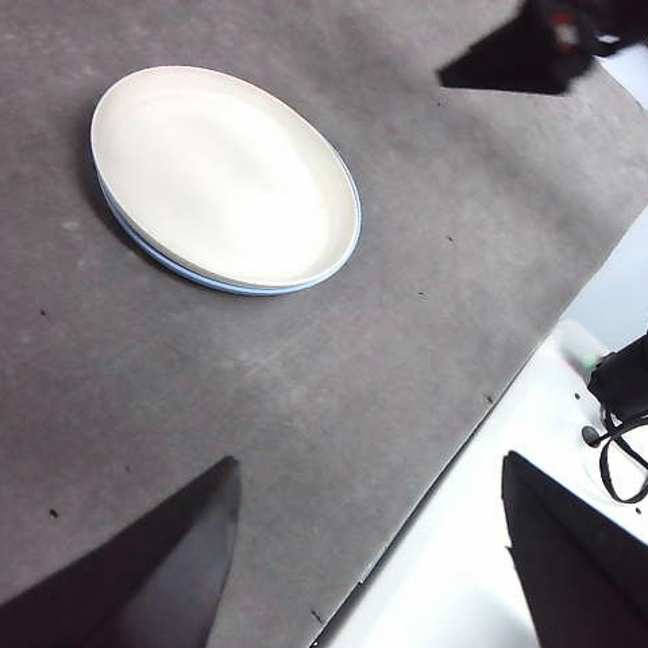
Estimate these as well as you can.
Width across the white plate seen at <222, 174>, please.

8.2 inches.

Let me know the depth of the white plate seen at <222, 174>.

19.3 inches.

